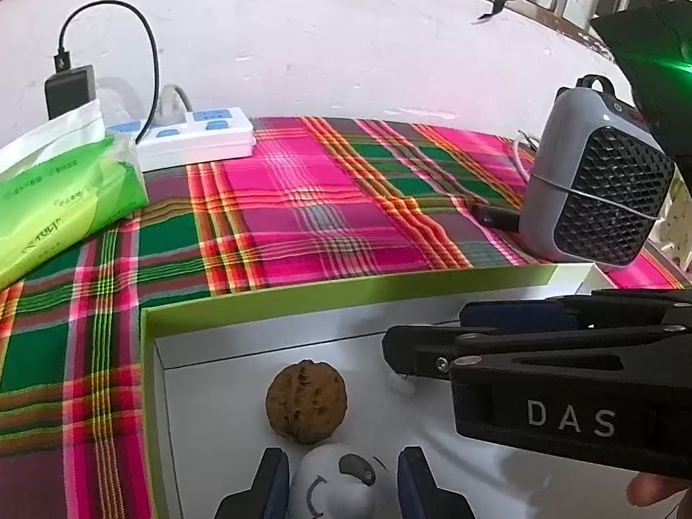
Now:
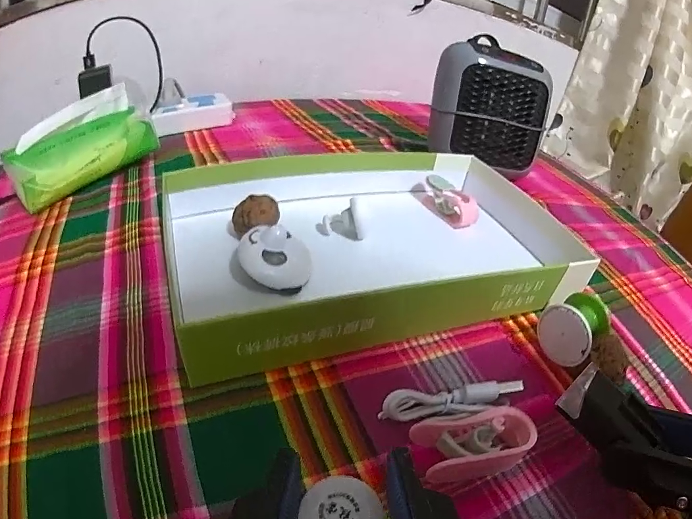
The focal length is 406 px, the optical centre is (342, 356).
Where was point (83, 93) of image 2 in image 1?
[50, 110]
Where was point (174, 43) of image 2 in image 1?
[178, 37]
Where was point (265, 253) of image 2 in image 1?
out of view
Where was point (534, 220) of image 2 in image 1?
hidden
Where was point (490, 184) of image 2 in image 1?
hidden
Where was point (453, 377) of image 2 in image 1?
out of view
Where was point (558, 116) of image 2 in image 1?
hidden
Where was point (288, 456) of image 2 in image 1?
on the gripper
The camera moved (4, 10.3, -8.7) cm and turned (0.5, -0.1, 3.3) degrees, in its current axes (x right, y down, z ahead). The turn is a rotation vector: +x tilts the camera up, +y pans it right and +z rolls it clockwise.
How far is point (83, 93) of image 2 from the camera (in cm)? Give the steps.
Same point in image 1: (50, 110)
Lens distortion: too large to triangulate
Depth by eye ~ 29.9 cm
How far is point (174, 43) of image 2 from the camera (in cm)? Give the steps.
Same point in image 1: (178, 37)
Lens distortion: too large to triangulate
Depth by eye ~ 39.4 cm
